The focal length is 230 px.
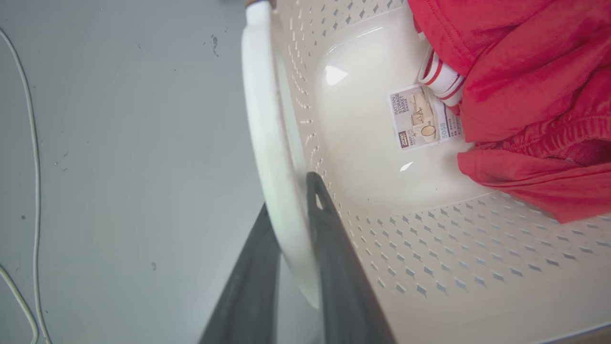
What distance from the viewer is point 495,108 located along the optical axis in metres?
0.217

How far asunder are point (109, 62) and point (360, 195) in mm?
512

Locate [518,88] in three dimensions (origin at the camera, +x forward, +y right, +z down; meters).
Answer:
(0.194, 0.185, -0.066)

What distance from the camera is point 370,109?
0.284 metres

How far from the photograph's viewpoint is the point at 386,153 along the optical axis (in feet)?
0.971

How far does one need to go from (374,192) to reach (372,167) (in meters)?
0.032

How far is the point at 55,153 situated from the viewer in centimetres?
42.1

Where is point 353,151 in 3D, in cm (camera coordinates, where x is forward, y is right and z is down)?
(28.3, 6.0, -1.6)

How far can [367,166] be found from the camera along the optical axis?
0.963ft

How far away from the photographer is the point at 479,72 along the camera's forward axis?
21.1cm

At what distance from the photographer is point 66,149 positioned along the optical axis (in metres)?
0.416

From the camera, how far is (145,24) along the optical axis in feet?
1.379

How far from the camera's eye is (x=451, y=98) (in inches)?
10.02

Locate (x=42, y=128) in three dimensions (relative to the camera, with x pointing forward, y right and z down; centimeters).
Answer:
(43.7, -51.8, -7.2)
